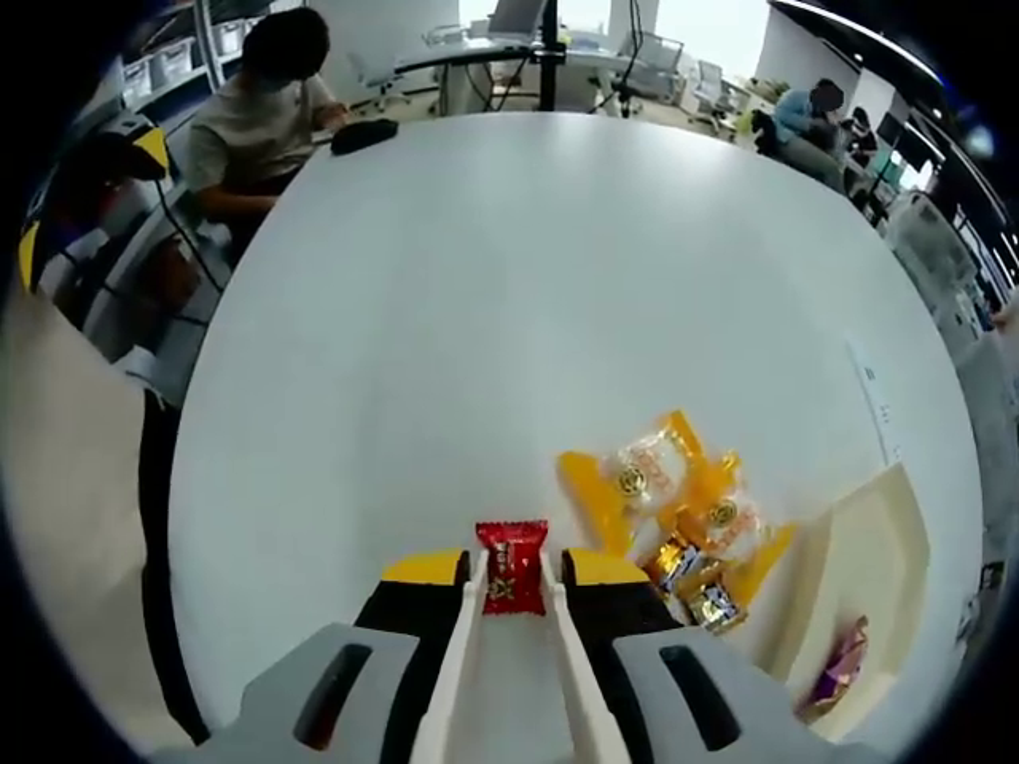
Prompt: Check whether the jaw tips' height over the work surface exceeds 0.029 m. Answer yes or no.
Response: No.

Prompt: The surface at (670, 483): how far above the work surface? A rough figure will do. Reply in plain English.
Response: The surface at (670, 483) is 0.02 m above the work surface.

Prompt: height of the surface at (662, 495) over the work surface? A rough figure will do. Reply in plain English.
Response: Relative to the work surface, the height of the surface at (662, 495) is 0.02 m.

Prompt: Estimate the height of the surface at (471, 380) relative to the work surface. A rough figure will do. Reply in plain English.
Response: Relative to the work surface, the height of the surface at (471, 380) is 0.00 m.

